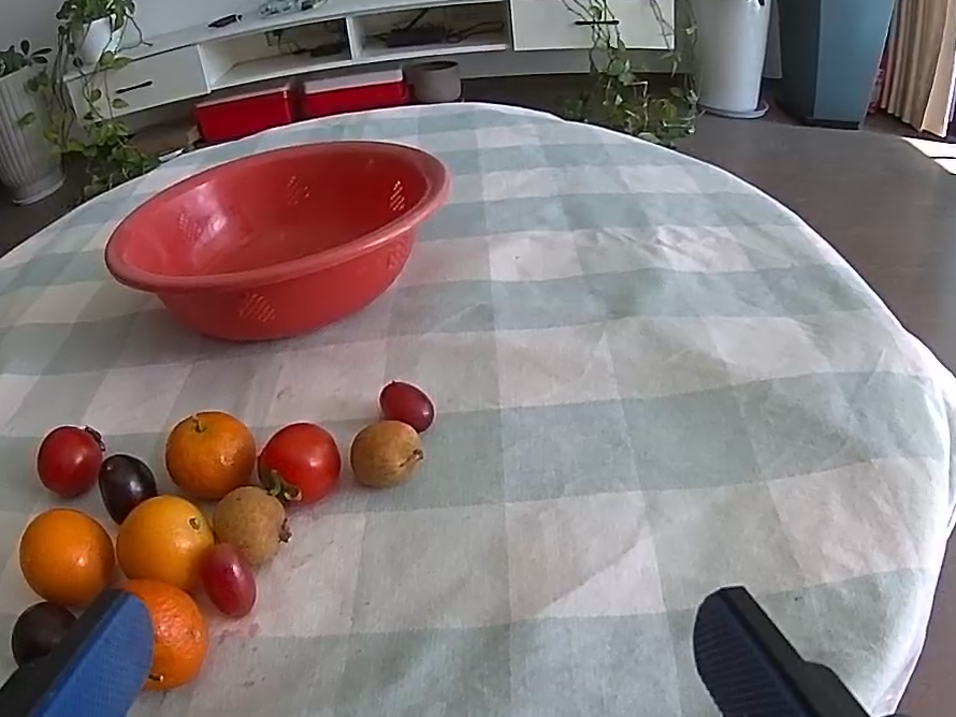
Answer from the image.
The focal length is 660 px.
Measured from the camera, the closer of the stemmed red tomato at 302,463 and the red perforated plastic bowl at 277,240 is the stemmed red tomato.
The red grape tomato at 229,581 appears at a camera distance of 212 mm.
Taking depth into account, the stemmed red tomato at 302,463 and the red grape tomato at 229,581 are 53 mm apart.
